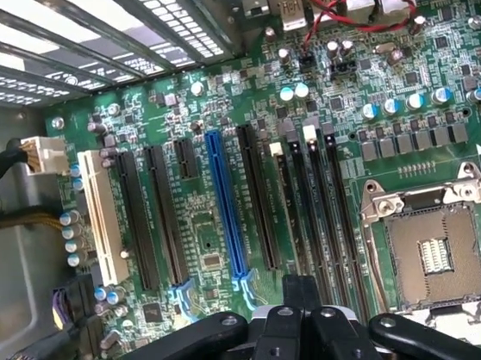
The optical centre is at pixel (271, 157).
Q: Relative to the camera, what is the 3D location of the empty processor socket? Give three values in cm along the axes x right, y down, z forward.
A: 9.8, 5.5, 20.0
